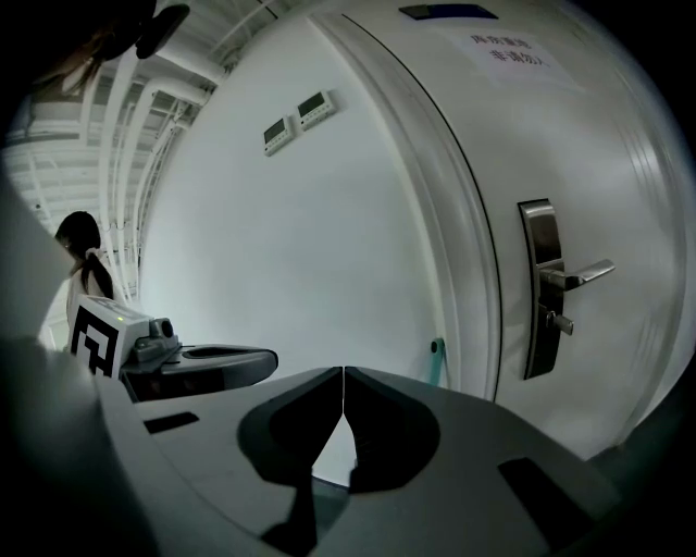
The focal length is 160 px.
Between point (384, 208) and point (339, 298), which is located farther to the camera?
point (339, 298)

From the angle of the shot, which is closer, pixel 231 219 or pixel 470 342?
pixel 470 342

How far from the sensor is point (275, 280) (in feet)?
1.22

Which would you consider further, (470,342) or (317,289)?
(317,289)

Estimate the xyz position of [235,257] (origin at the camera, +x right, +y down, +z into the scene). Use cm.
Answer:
(-32.1, -6.6, 41.7)

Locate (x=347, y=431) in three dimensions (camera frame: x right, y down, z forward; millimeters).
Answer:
(1, 435, 375)

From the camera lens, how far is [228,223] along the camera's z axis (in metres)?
0.41

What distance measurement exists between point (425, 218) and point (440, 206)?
31 millimetres

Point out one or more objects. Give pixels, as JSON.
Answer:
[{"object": "metal lever handle", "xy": [580, 279]}]

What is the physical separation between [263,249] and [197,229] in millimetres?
426

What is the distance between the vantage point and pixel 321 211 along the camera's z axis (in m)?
0.31

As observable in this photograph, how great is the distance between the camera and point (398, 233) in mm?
263

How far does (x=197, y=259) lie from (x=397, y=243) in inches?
28.62

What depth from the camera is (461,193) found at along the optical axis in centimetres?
20.9

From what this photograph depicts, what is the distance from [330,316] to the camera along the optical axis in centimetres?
33.3

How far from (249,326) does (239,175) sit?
1.459 feet

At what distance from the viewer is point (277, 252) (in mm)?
358

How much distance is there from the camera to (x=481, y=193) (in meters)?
0.20
